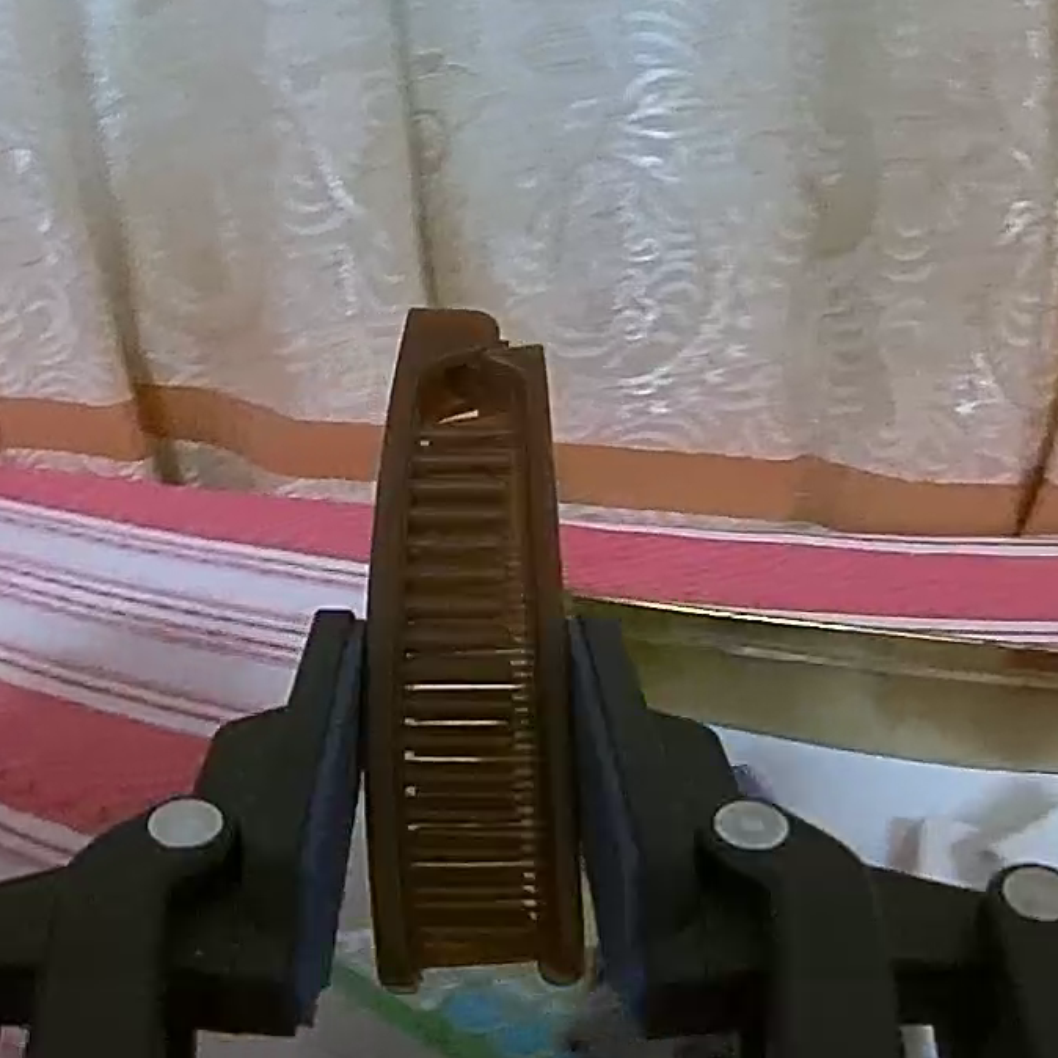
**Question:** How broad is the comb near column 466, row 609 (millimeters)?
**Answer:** 24

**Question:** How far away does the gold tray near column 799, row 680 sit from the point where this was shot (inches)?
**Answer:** 10.1

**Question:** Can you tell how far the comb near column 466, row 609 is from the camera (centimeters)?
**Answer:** 11.8

